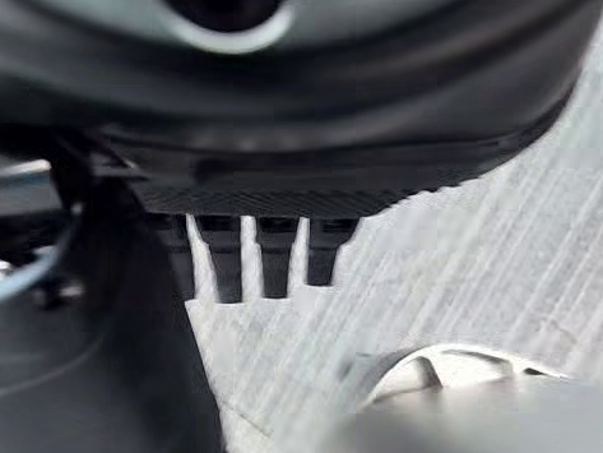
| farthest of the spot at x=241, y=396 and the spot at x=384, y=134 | spot at x=241, y=396 |
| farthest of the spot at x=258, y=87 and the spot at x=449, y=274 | spot at x=449, y=274 |
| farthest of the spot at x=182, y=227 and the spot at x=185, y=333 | spot at x=182, y=227 |
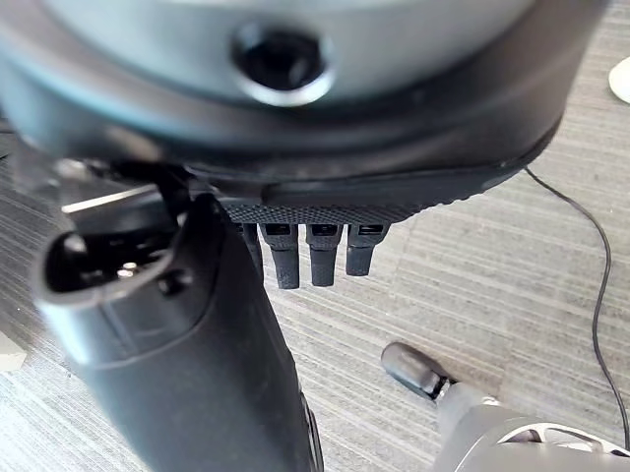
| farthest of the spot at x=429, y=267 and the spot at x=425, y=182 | spot at x=429, y=267 |
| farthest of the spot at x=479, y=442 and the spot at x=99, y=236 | spot at x=479, y=442 |
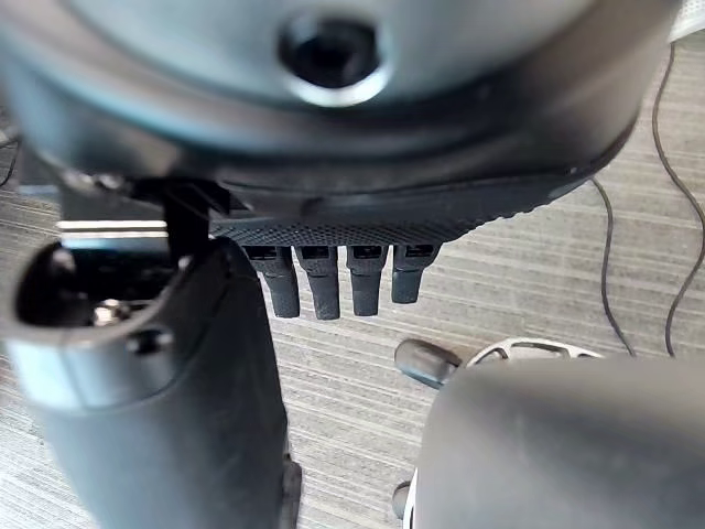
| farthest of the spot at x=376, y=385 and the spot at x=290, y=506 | spot at x=376, y=385 |
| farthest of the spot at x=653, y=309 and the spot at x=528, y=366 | spot at x=653, y=309 |
